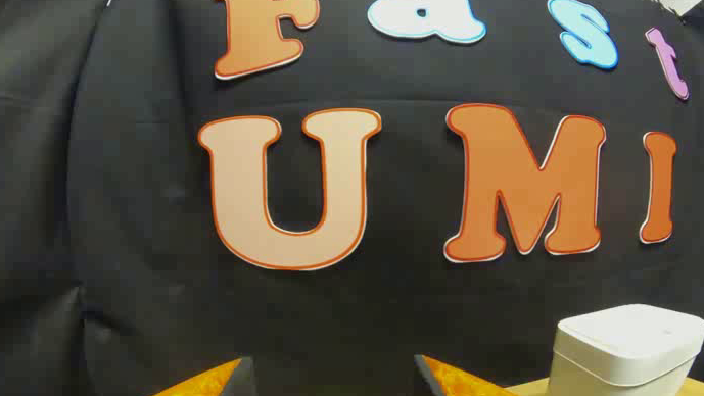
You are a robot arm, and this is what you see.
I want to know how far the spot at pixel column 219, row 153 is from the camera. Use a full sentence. Looking through the camera, the spot at pixel column 219, row 153 is about 22.5 inches away.
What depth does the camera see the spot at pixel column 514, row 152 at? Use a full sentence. The camera depth at the spot at pixel column 514, row 152 is 21.4 inches.
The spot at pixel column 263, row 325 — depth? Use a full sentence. The distance from the camera to the spot at pixel column 263, row 325 comes out to 21.3 inches.
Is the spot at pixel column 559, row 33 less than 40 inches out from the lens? Yes
